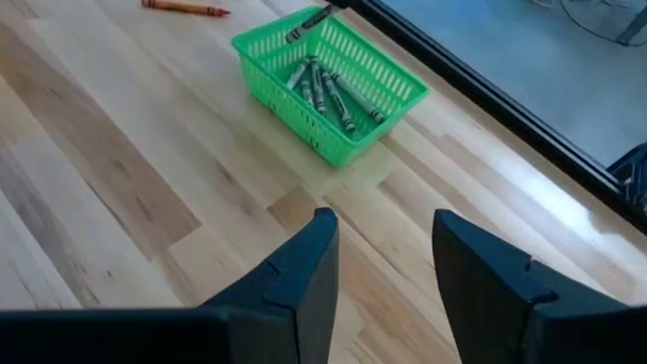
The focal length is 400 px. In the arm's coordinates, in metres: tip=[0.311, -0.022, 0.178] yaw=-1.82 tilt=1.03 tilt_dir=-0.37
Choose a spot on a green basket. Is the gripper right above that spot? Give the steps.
Green basket: at (389, 85)
Spot straight below the gripper: (312, 361)
Offset right in the picture ≈ 0.056 m
Offset up in the picture ≈ 0.242 m
Picture right, in the arm's axes = (cos(yaw), sin(yaw)) = (cos(-1.82), sin(-1.82)) = (-0.247, -0.969)
Picture up, in the arm's axes = (-sin(yaw), cos(yaw)) = (0.969, -0.247)
Move = offset right · picture right + offset up · picture up = 0.056 · (-0.247, -0.969) + 0.242 · (0.969, -0.247) = (0.221, -0.114) m
Goal = tip + move = (0.311, -0.022) + (0.221, -0.114) = (0.532, -0.136) m
Length of the move = √(0.221² + (-0.114)²) = 0.249 m
Lined up (within 0.02 m)? 0.249 ≥ 0.02, so no
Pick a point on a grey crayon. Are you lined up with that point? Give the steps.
Grey crayon: at (364, 104)
Spot straight below the gripper: (312, 361)
Offset right in the picture ≈ 0.037 m
Offset up in the picture ≈ 0.237 m
Picture right, in the arm's axes = (cos(yaw), sin(yaw)) = (cos(-1.82), sin(-1.82)) = (-0.247, -0.969)
Picture up, in the arm's axes = (-sin(yaw), cos(yaw)) = (0.969, -0.247)
Move = offset right · picture right + offset up · picture up = 0.037 · (-0.247, -0.969) + 0.237 · (0.969, -0.247) = (0.221, -0.094) m
Goal = tip + move = (0.311, -0.022) + (0.221, -0.094) = (0.532, -0.116) m
Length of the move = √(0.221² + (-0.094)²) = 0.240 m
Lined up (within 0.02 m)? 0.240 ≥ 0.02, so no
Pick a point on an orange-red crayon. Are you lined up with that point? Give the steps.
Orange-red crayon: at (154, 4)
Spot straight below the gripper: (312, 361)
Offset right in the picture ≈ -0.198 m
Offset up in the picture ≈ 0.341 m
Picture right, in the arm's axes = (cos(yaw), sin(yaw)) = (cos(-1.82), sin(-1.82)) = (-0.247, -0.969)
Picture up, in the arm's axes = (-sin(yaw), cos(yaw)) = (0.969, -0.247)
Move = offset right · picture right + offset up · picture up = -0.198 · (-0.247, -0.969) + 0.341 · (0.969, -0.247) = (0.379, 0.108) m
Goal = tip + move = (0.311, -0.022) + (0.379, 0.108) = (0.690, 0.086) m
Length of the move = √(0.379² + 0.108²) = 0.394 m
Lined up (within 0.02 m)? 0.394 ≥ 0.02, so no
